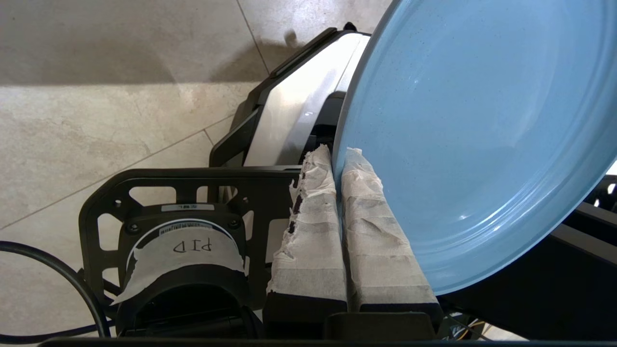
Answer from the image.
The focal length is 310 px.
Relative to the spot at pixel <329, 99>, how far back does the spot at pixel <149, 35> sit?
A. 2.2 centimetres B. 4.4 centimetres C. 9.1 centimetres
C. 9.1 centimetres

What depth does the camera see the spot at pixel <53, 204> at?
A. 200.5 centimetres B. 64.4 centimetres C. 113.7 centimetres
B. 64.4 centimetres

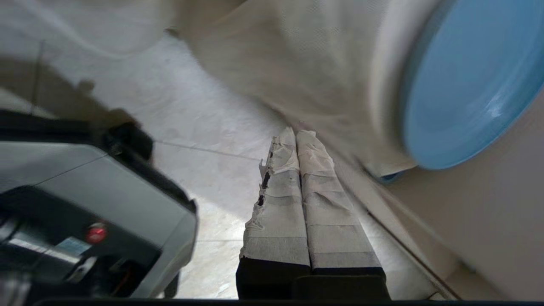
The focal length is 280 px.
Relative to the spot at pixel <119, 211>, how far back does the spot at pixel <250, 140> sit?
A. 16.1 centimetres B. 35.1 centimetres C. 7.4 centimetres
B. 35.1 centimetres

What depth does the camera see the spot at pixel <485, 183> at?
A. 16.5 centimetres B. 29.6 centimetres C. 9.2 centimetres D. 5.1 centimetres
B. 29.6 centimetres

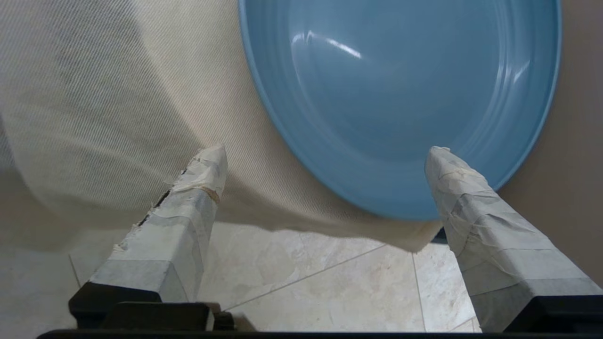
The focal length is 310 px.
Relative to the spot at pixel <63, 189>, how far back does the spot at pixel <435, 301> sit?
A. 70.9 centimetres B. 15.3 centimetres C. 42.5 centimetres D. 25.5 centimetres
A. 70.9 centimetres

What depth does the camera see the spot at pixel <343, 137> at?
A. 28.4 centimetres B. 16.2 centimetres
B. 16.2 centimetres

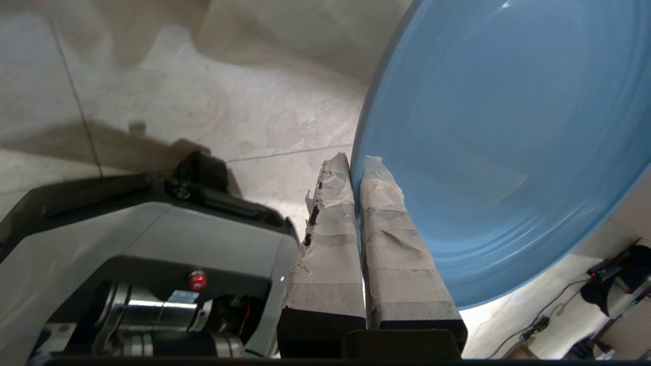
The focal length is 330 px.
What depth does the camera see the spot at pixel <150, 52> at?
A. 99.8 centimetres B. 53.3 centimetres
B. 53.3 centimetres

